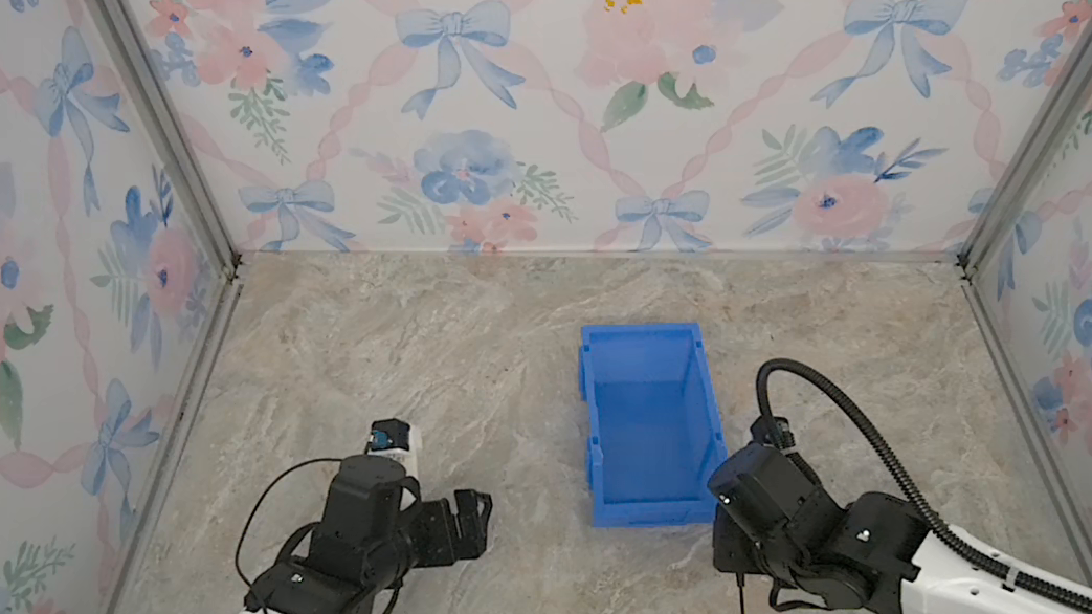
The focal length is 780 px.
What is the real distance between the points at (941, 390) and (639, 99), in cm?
57.3
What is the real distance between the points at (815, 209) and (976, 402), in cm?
36.1
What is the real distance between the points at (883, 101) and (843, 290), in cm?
28.3
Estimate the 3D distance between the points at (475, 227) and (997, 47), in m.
0.748
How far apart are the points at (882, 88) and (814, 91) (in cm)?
8.7
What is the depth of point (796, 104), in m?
1.050
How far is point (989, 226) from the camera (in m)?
1.184
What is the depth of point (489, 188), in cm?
116.4
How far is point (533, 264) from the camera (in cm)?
121.6
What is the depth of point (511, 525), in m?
0.949
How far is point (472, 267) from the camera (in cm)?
121.3
